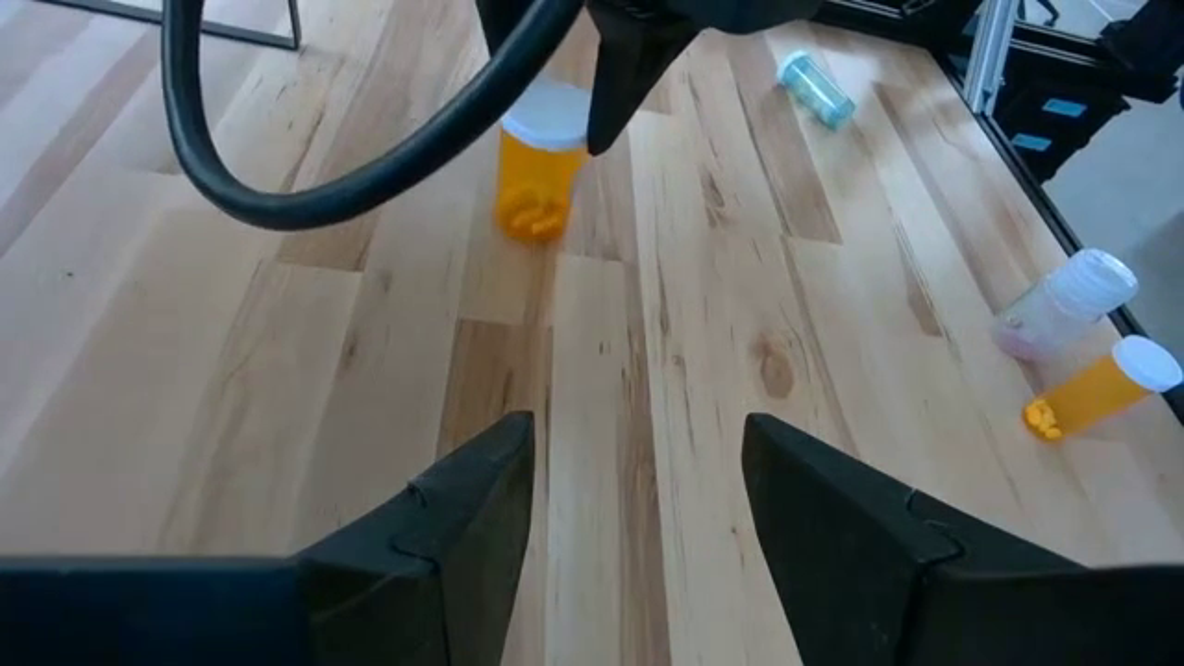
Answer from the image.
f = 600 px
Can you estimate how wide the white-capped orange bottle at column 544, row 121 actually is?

1.5 in

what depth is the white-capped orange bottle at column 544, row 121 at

10.2 in

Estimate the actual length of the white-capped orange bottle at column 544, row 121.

3.0 in

